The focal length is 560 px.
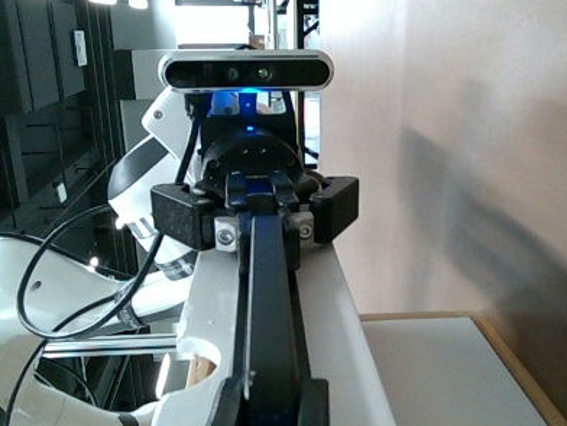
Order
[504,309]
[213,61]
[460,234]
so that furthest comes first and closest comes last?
1. [460,234]
2. [504,309]
3. [213,61]

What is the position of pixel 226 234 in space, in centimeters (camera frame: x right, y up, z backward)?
(-2.8, -1.1, -28.5)

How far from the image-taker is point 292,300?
0.226 metres

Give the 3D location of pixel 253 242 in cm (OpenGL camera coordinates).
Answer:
(-1.2, -1.2, -23.2)

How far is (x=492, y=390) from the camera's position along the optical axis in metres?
0.362

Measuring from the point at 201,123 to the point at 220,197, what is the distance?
7.2cm

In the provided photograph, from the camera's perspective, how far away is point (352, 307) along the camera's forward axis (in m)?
0.232

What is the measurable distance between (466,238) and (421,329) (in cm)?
9.5

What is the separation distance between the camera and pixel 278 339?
165 mm

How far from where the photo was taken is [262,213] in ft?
0.889

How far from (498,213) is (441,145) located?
133 mm

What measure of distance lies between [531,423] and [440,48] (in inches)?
13.56

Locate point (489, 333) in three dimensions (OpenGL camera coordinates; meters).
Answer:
(0.158, -0.093, -0.421)

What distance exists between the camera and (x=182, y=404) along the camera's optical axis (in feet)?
0.584

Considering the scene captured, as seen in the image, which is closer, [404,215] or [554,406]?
[554,406]

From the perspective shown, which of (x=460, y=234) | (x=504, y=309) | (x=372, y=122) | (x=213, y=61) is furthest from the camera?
(x=372, y=122)

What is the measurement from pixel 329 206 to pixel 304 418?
16.6cm

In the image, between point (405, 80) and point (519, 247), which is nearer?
point (519, 247)

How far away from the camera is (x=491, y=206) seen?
426 millimetres

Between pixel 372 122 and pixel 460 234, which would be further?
pixel 372 122

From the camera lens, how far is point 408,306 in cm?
66.3

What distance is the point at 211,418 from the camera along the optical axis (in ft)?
0.449

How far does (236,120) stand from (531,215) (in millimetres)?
203
